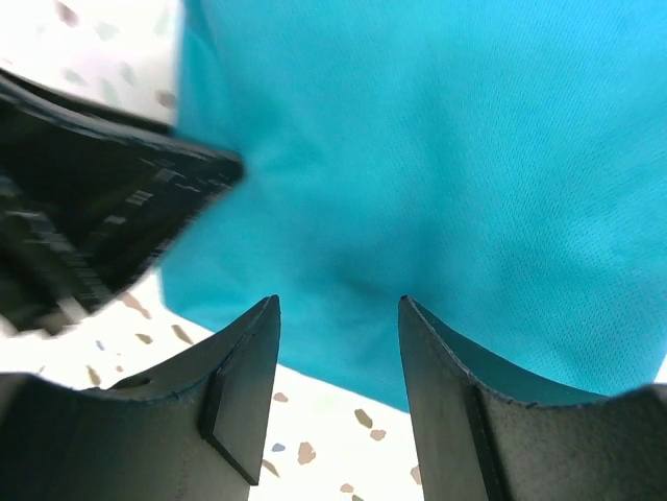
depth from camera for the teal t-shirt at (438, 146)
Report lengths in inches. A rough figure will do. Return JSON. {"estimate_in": 6}
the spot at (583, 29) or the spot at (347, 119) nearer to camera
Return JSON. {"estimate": "spot at (583, 29)"}
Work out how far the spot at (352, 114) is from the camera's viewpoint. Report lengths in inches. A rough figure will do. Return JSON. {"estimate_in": 6}
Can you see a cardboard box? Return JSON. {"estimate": false}
